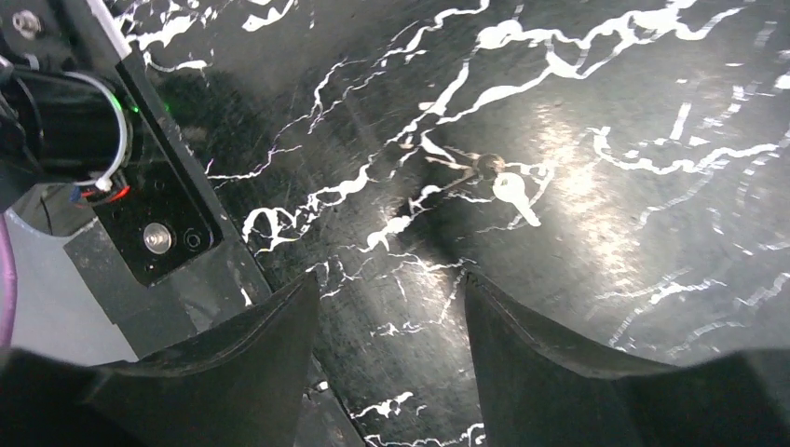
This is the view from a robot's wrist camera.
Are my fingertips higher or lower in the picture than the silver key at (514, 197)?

lower

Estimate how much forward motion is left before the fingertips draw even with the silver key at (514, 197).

approximately 6.8 centimeters

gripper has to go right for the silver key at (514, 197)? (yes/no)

yes

